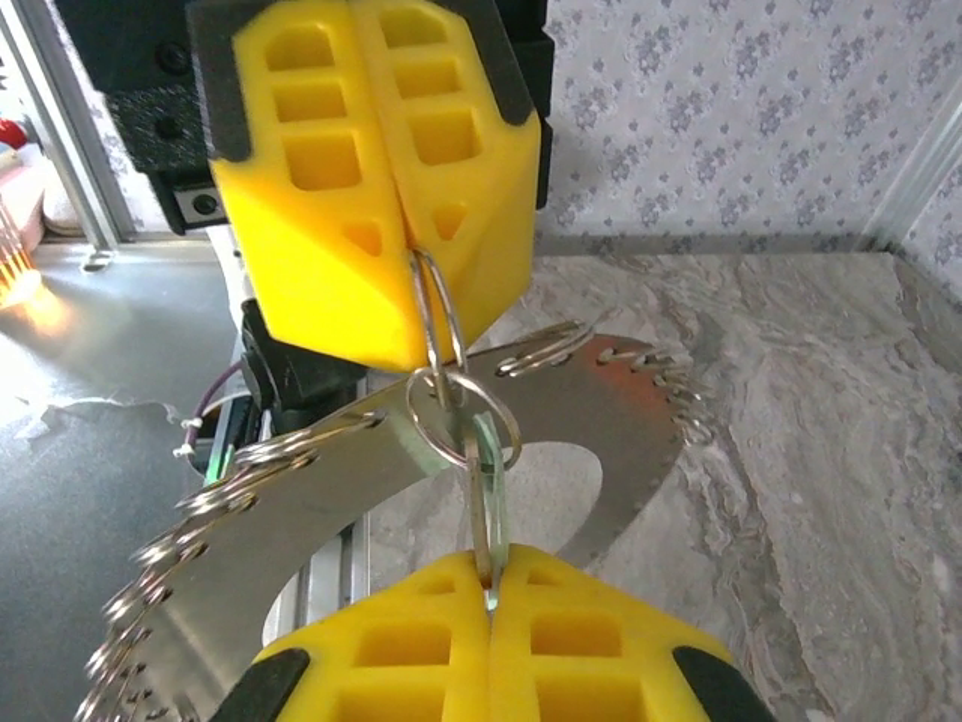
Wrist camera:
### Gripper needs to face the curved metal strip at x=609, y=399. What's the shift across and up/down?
Right 2.5 cm, up 1.3 cm.

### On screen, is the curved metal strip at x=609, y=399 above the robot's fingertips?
Yes.

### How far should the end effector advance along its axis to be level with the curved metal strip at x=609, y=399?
3.7 cm.

